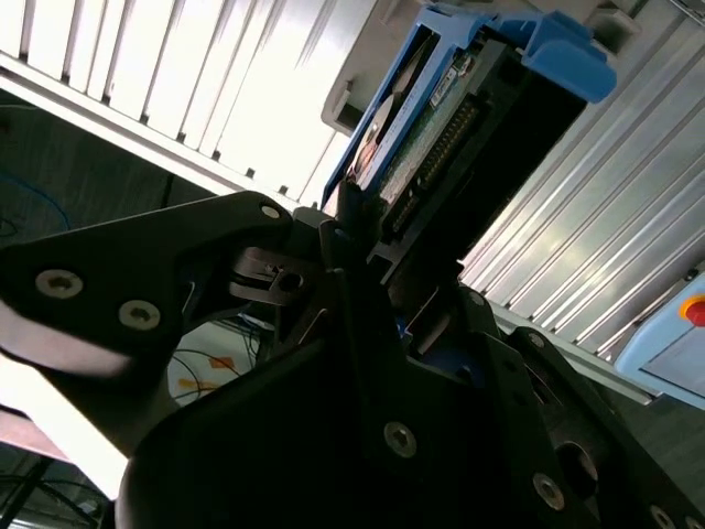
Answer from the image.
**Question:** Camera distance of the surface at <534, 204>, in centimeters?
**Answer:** 48.2 centimeters.

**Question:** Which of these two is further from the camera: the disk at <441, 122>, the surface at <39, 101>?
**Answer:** The surface at <39, 101>.

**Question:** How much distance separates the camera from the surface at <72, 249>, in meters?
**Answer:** 0.076 meters.

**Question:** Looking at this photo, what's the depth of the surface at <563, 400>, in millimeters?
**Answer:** 108 millimeters.

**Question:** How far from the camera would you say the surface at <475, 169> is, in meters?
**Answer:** 0.113 meters.

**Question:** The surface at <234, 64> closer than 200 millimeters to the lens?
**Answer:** No.

